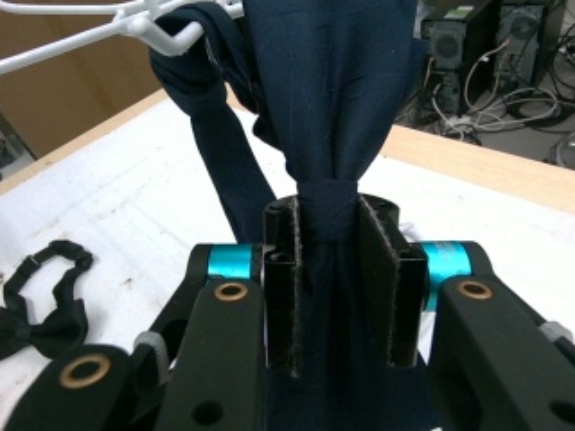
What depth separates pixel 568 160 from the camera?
110.2cm

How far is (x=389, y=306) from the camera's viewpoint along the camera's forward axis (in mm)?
81

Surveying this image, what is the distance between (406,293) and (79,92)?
206.2cm

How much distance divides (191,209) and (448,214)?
0.239m

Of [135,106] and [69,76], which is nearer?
[135,106]

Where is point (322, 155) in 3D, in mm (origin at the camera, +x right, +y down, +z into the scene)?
(10, -16, 107)

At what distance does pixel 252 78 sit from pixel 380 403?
10.5 cm

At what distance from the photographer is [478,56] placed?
142.2 cm

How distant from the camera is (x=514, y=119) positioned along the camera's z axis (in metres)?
1.407

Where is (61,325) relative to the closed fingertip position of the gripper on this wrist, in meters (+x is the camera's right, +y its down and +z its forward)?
(-0.178, 0.077, 0.179)

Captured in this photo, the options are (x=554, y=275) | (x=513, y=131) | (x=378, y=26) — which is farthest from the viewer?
(x=513, y=131)

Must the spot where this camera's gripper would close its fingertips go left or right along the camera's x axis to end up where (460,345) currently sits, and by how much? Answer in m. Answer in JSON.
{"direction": "right", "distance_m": 0.018}

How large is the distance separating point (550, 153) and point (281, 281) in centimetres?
139.4

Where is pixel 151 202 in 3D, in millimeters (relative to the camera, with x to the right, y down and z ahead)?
(-145, -14, 418)

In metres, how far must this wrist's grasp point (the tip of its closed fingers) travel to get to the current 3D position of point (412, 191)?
0.246

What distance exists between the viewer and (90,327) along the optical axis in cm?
31.0

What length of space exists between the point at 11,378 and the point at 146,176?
0.240 m

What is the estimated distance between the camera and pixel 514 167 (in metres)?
0.356

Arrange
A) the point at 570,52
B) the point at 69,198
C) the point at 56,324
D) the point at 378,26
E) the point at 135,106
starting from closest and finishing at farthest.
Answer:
the point at 378,26
the point at 56,324
the point at 69,198
the point at 135,106
the point at 570,52

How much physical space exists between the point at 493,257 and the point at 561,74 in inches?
66.08

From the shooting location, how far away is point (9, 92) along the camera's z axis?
1639mm

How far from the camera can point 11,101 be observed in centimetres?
165.9

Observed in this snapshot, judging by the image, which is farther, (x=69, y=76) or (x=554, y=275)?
(x=69, y=76)

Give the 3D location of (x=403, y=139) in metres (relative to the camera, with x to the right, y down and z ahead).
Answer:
(0.127, -0.084, 0.427)

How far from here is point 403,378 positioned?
0.096 meters

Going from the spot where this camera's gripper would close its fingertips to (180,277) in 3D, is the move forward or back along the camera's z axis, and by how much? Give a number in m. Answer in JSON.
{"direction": "forward", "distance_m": 0.215}
